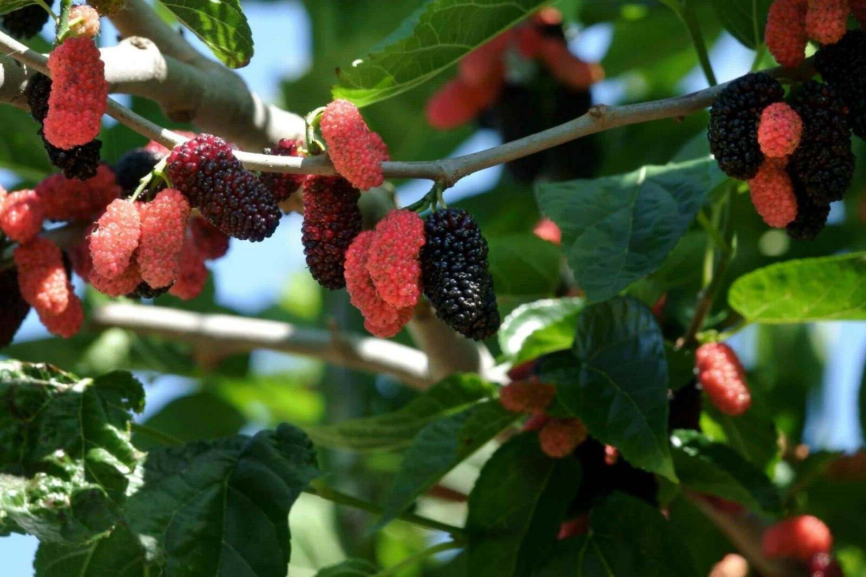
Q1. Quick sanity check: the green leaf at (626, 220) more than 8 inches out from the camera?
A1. yes

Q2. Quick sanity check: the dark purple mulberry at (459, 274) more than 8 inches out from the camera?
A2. yes

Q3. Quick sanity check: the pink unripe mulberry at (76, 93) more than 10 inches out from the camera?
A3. yes

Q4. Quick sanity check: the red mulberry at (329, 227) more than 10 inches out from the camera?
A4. yes

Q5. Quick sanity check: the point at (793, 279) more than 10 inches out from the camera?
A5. yes

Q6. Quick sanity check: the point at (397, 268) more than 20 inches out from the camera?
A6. no

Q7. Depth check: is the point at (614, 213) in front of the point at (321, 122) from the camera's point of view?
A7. no

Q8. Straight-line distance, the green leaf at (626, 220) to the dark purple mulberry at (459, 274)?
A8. about 3.2 inches

